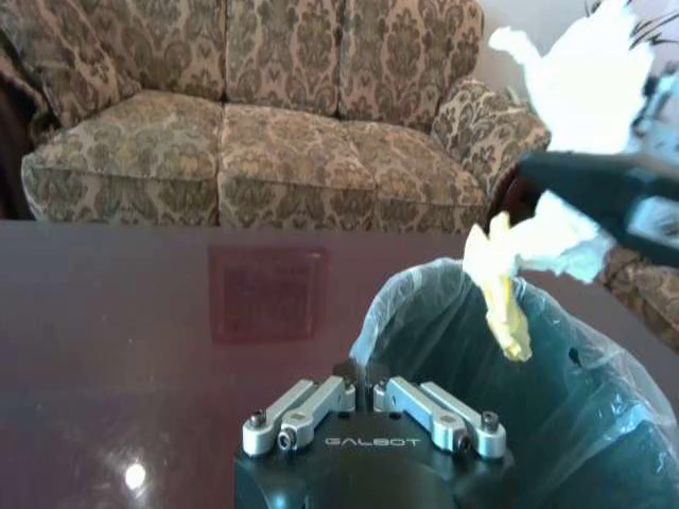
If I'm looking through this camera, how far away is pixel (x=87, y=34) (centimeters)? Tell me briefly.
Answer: Approximately 121.2 centimetres.
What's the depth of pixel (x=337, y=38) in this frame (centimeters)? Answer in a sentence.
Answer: It's about 166.8 centimetres away.
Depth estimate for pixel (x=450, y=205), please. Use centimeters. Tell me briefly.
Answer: Estimated at 139.2 centimetres.
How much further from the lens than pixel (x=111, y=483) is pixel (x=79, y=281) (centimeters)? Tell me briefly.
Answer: Roughly 20.8 centimetres.
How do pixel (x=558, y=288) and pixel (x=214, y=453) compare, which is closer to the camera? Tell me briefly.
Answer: Closer: pixel (x=214, y=453)
